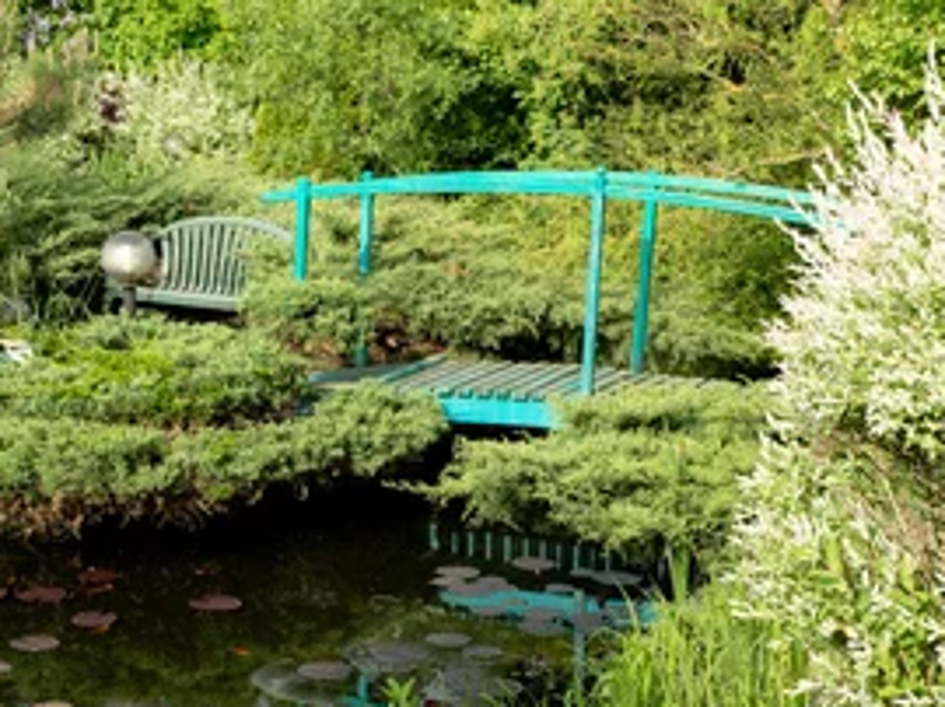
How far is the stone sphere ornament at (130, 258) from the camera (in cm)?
865.6
